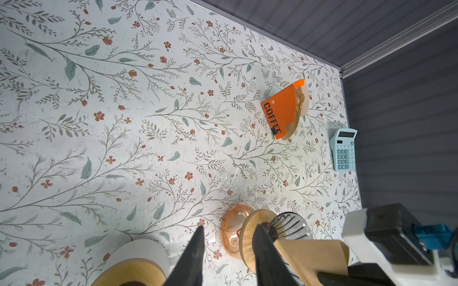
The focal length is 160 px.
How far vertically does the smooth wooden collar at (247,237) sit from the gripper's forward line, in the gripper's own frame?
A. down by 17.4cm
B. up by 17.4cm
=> A
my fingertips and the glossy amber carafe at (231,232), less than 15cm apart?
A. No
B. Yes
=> A
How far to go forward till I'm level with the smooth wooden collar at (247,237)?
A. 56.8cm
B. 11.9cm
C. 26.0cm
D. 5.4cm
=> B
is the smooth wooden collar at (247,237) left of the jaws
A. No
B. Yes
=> A
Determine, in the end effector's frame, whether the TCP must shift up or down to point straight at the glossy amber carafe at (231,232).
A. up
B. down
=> B
